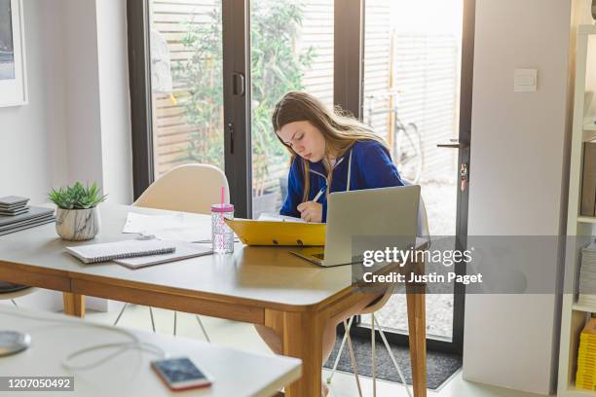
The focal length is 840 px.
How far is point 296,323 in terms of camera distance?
79.9 inches

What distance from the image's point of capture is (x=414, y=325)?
2816 millimetres

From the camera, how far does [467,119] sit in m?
3.50

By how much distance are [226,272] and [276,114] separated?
0.79 meters

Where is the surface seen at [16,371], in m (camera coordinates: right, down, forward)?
(-0.50, 0.31, 1.50)

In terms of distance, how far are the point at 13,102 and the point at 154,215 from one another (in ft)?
4.33

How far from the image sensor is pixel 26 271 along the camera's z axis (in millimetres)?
2455

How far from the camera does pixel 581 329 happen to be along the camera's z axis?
328cm

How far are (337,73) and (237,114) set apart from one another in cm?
59

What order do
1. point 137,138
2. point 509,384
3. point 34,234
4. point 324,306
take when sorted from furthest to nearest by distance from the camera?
1. point 137,138
2. point 509,384
3. point 34,234
4. point 324,306

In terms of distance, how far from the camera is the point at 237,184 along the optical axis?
4152 mm

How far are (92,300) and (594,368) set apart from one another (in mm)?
2560

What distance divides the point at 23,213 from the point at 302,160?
1010 mm

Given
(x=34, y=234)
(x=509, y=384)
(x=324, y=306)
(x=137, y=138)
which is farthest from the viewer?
(x=137, y=138)

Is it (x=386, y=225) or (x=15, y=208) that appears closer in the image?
(x=386, y=225)

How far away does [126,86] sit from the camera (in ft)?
14.4

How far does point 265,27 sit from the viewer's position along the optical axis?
399 centimetres

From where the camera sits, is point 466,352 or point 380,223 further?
point 466,352

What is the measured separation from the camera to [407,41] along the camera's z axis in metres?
3.66

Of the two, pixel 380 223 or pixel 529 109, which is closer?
pixel 380 223

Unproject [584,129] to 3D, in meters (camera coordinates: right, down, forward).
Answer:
(1.03, -0.25, 3.03)

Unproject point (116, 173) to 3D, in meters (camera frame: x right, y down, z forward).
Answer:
(-0.95, -0.13, 4.38)

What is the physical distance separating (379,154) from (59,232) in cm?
110
